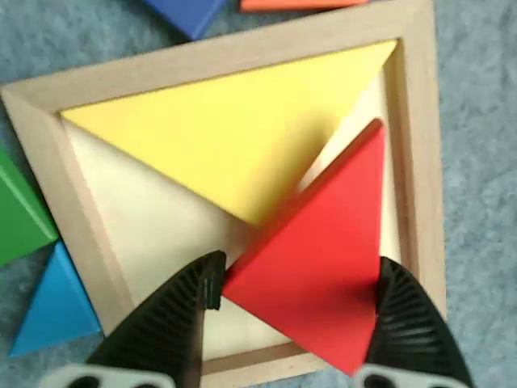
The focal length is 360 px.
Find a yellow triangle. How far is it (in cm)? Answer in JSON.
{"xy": [239, 137], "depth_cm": 11.2}
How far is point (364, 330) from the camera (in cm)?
11.7
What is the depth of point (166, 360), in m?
0.081
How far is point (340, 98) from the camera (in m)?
0.110
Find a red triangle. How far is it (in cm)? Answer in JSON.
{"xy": [305, 279], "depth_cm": 10.6}
